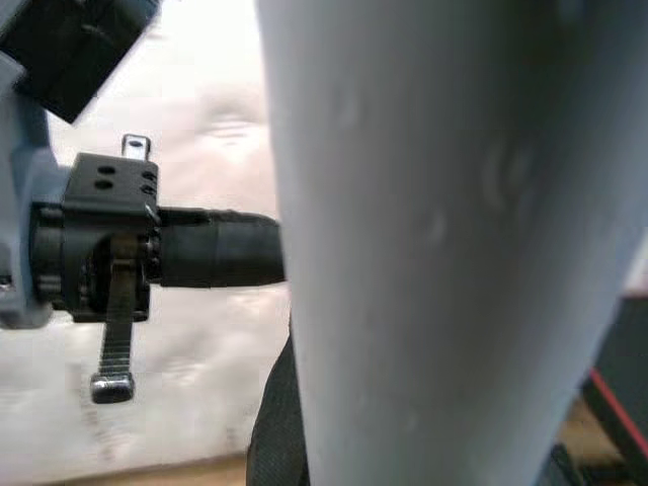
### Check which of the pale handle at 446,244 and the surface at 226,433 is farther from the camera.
My answer is the surface at 226,433.

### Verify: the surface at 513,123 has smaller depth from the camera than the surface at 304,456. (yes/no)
Yes.

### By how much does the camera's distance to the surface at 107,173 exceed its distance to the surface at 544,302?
Approximately 0.097 m.

